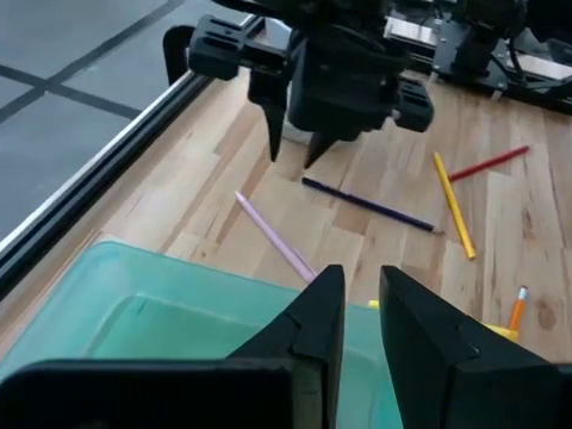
<question>How far ahead along the tool axis is the translucent green plastic bin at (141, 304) from the TCP?
(A) 91 mm
(B) 43 mm
(C) 191 mm</question>
<answer>(C) 191 mm</answer>
<question>How far ahead along the tool axis is the orange pencil from the TCP?
(A) 65 mm
(B) 238 mm
(C) 101 mm
(D) 155 mm</question>
<answer>(B) 238 mm</answer>
<question>Left or right of the gripper: the translucent green plastic bin?
(A) right
(B) left</question>
<answer>(B) left</answer>
